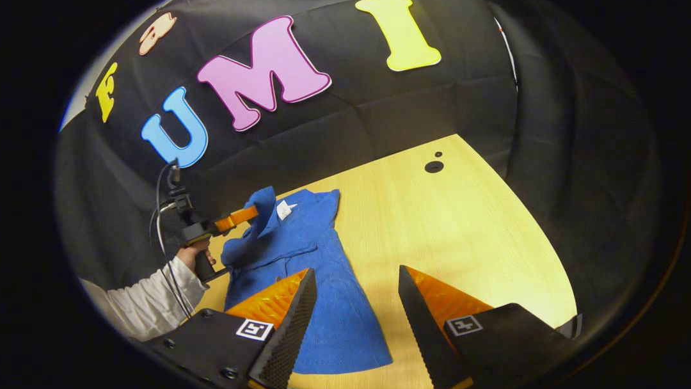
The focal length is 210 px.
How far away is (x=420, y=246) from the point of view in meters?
0.38

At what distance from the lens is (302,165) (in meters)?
0.71

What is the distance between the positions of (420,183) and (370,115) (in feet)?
0.87

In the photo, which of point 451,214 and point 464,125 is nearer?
point 451,214

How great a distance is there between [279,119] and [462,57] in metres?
0.59

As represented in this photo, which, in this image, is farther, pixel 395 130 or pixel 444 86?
pixel 395 130

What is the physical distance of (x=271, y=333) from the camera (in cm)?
6.5

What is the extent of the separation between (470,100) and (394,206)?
0.46 m

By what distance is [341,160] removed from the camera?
0.69 meters

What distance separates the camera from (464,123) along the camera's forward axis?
0.57 meters

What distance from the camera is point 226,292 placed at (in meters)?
0.49

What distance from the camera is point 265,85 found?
18.39 inches

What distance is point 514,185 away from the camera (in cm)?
68.4

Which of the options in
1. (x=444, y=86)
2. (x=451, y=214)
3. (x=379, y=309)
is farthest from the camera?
(x=444, y=86)

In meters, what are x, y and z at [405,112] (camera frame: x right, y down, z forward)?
(0.177, -0.276, 0.550)

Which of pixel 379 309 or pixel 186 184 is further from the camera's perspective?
pixel 186 184

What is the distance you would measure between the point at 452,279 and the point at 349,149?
52.6 cm

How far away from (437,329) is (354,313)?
1.009 ft

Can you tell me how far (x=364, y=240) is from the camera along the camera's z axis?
45.9cm

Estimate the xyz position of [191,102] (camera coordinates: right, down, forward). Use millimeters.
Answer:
(-513, -341, 467)

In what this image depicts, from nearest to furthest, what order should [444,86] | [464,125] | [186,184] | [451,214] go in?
[451,214], [444,86], [464,125], [186,184]

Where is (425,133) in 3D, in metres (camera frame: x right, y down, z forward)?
(0.262, -0.227, 0.610)

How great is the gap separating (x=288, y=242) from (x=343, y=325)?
314 millimetres
